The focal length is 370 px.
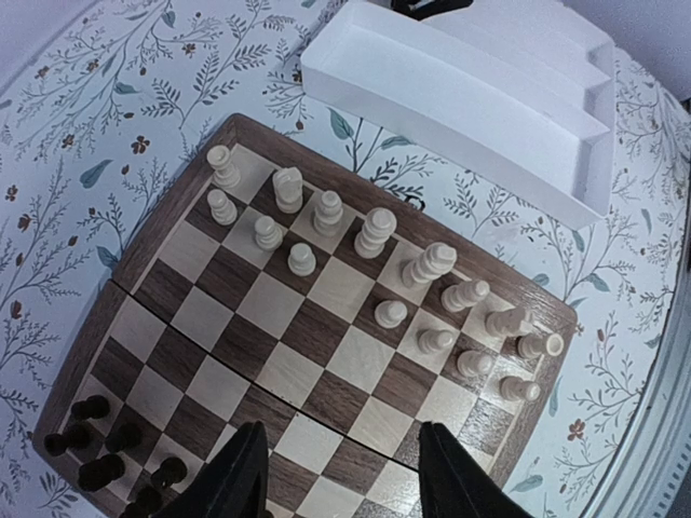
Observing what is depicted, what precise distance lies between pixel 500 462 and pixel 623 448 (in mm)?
150

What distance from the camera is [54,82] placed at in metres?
0.267

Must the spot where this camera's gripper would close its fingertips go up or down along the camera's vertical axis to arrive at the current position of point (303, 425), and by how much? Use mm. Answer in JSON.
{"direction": "down", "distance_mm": 46}

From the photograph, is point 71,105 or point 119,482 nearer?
point 119,482

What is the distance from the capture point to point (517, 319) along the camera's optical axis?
0.184 metres

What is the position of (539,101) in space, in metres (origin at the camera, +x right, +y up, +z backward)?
(0.178, 0.138, -0.282)

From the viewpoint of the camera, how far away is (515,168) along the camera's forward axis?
0.241 meters

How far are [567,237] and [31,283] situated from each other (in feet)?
1.431

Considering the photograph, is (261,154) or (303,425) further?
(261,154)

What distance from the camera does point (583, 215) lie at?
0.242m

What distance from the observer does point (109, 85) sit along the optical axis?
26.8 centimetres

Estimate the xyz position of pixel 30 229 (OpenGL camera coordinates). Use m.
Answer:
(-0.260, 0.020, -0.231)

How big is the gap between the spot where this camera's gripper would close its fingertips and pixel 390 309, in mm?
100

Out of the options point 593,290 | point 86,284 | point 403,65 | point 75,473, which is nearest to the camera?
point 75,473

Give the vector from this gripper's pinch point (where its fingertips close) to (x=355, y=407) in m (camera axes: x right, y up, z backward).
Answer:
(0.007, -0.036, -0.104)

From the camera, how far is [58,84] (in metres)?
0.267

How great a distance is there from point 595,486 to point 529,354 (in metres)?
0.160

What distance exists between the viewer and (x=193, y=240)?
215 mm

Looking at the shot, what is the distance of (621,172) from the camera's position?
29.0 cm

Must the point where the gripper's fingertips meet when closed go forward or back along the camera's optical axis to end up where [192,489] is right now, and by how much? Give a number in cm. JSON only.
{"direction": "back", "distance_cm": 3.4}

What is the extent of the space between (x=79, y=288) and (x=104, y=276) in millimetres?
25

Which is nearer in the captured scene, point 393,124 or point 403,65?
point 393,124

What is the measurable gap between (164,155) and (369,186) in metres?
0.159

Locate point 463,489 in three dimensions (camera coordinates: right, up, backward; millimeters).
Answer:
(25, -48, -61)

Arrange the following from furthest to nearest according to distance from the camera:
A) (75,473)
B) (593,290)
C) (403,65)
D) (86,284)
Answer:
(403,65) → (593,290) → (86,284) → (75,473)

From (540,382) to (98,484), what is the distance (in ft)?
0.910

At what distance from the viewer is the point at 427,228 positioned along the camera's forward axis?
229 mm
